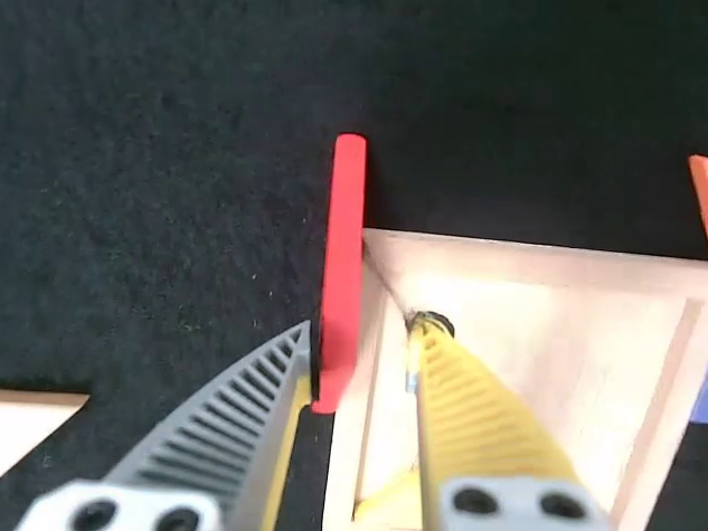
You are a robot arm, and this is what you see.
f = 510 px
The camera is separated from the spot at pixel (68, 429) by 17.0 cm.
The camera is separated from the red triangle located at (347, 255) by 12.4 cm.
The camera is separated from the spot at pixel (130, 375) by 16.3 cm.
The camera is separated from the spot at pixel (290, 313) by 15.7 cm.
